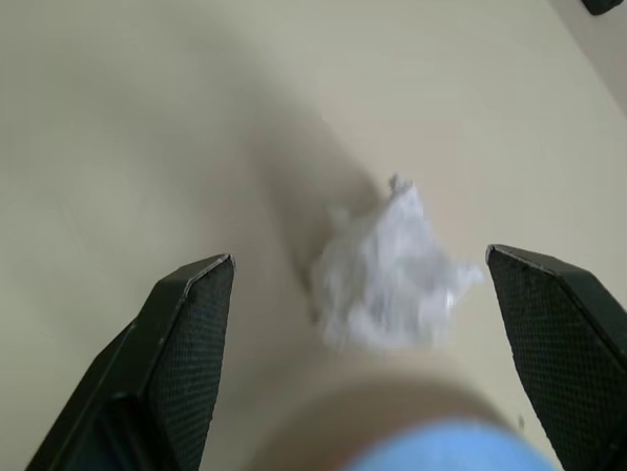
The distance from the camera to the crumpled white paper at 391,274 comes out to 138 millimeters.
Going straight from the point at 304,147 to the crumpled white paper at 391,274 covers 78 millimeters.
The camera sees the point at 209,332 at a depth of 81 millimeters.
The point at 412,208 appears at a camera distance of 149 millimeters.
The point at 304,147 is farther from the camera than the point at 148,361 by 128 millimeters.
